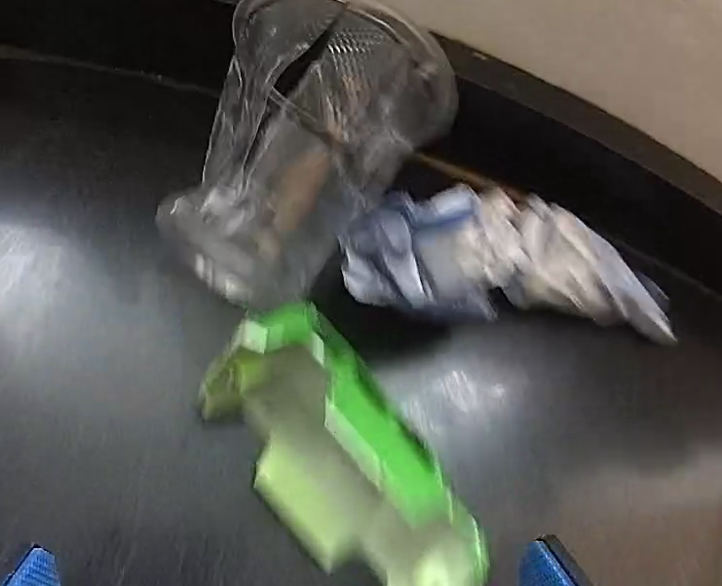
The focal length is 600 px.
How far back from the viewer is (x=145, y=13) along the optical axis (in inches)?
6.55

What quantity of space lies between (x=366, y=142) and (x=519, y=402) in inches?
3.53

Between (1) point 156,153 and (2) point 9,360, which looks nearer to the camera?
(2) point 9,360

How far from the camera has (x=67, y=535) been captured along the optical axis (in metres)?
0.119

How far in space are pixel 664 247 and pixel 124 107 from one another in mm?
205

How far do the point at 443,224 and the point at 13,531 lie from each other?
5.10 inches

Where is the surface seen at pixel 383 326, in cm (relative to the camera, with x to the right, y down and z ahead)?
(0.6, 0.9, 17.0)

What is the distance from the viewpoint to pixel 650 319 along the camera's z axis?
0.197 m

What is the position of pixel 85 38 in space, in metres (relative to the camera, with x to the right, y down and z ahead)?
(-0.088, -0.089, 0.174)

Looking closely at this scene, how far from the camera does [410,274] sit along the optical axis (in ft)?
0.490

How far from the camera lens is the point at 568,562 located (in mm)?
97

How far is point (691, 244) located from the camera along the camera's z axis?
0.213 meters

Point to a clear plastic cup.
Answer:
(310, 148)

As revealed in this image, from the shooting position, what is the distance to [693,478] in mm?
186

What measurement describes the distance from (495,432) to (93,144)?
148 mm

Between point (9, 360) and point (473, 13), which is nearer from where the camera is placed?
point (9, 360)

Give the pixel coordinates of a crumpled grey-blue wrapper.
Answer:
[495,255]

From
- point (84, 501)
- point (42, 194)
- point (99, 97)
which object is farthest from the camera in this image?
point (99, 97)

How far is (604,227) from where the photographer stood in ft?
0.708
